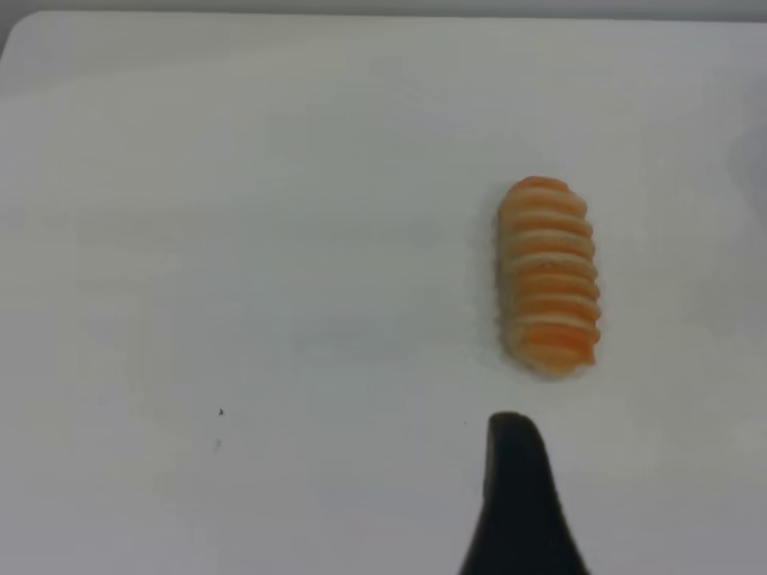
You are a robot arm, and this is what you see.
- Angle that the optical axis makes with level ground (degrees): 61
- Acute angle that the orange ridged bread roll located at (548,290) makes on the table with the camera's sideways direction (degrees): 88
